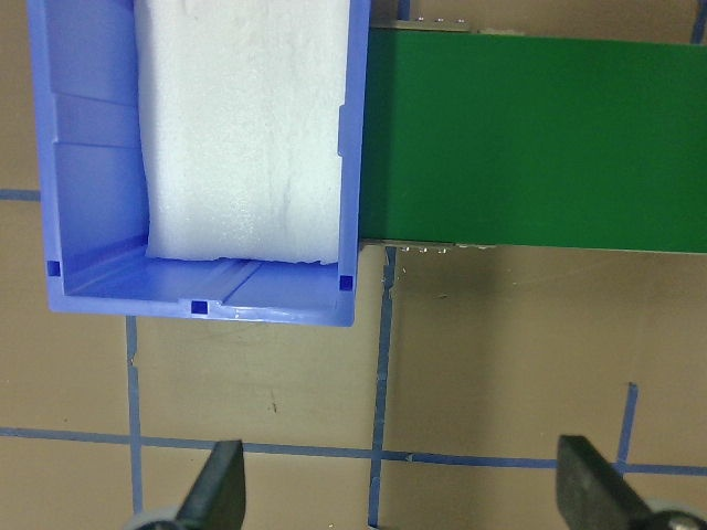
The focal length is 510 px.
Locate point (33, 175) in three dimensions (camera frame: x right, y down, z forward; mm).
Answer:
(-288, -82, 457)

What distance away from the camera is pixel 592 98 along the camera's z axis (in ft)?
1.20

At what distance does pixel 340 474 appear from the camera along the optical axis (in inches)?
20.14

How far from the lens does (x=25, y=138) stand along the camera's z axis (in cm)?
45.0

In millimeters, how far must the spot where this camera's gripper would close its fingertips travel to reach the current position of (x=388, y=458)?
372

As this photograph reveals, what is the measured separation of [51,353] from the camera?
49.1cm

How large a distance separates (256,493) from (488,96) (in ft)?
1.41

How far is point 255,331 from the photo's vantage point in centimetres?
48.2

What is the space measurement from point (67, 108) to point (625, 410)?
0.53m

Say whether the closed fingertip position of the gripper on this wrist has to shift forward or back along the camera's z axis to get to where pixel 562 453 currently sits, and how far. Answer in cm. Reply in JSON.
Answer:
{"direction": "back", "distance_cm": 1.9}

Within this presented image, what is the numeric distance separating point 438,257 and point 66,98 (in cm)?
30.9

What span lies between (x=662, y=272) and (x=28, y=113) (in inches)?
22.88

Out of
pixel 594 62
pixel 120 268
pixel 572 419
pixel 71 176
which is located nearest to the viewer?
pixel 71 176

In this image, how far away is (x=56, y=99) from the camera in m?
0.32

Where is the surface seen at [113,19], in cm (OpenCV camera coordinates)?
(-17.8, -18.1, 37.4)

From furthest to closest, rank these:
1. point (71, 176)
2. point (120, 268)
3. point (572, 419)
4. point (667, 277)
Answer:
point (572, 419), point (667, 277), point (120, 268), point (71, 176)

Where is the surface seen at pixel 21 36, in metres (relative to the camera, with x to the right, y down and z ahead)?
(-0.285, -0.196, 0.433)

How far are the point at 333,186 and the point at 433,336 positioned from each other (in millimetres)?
171

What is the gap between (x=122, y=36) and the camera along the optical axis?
0.39 meters

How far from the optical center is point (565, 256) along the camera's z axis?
462 millimetres

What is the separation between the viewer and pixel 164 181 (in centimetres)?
42.1

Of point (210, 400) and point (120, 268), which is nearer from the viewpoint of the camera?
point (120, 268)

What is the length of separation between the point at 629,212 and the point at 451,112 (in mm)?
152

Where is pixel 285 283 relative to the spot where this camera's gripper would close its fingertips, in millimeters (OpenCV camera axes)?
(-67, -45, 231)

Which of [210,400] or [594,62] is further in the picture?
[210,400]

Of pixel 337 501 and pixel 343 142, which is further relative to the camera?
pixel 337 501

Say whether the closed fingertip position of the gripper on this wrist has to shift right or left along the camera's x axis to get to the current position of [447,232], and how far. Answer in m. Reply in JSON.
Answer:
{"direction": "right", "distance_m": 0.056}
